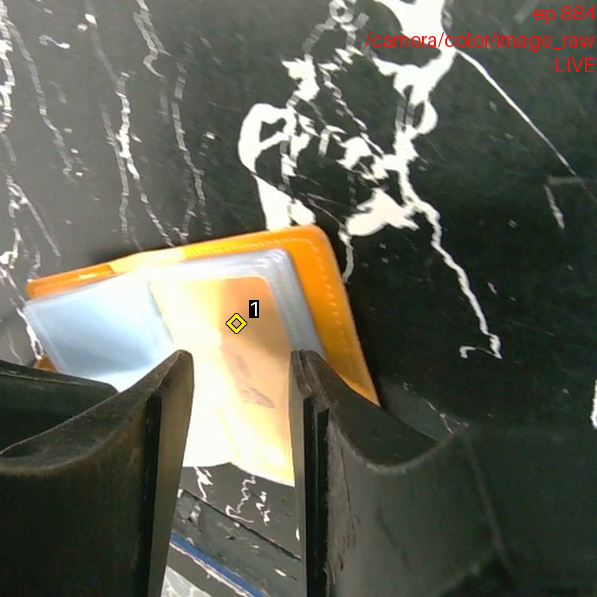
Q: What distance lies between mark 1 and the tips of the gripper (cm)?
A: 1.5
